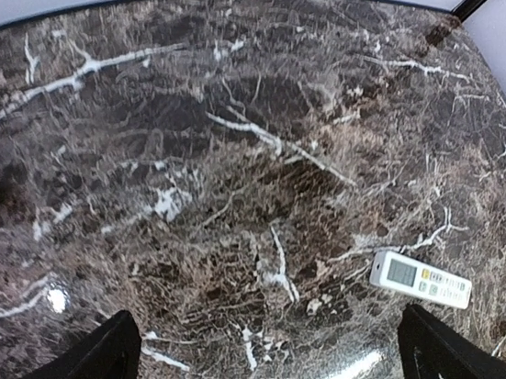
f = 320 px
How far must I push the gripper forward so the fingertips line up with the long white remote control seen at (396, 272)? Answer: 15.1 cm
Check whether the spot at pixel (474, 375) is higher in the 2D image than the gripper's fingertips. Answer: no
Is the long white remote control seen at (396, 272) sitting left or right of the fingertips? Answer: right
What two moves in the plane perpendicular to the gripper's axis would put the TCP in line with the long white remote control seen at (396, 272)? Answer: right: 12.8 cm, down: 12.6 cm
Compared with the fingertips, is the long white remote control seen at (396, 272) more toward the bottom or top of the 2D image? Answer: top
